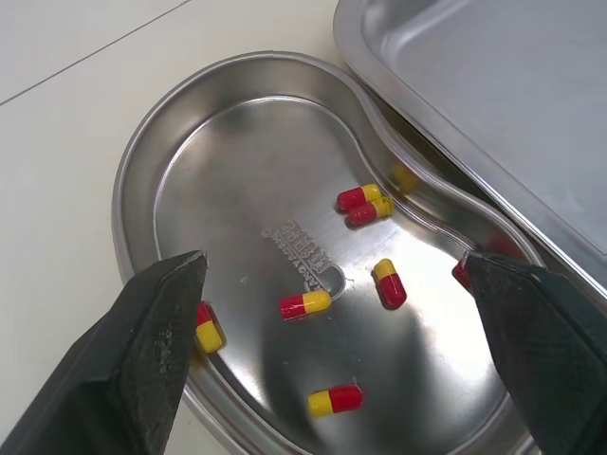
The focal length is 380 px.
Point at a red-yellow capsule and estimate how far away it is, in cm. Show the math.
Position in the image: (317, 300)
Edges: (280, 310), (330, 298)
Size in pixels = sqrt((330 - 280)^2 + (310 - 298)^2) = 51 px
Real size: about 2.0 cm
Distance = focal length * real size / size in pixels = 380 * 2.0 / 51 = 14.9 cm
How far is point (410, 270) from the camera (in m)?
0.14
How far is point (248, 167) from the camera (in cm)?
17.6
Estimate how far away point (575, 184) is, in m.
0.15
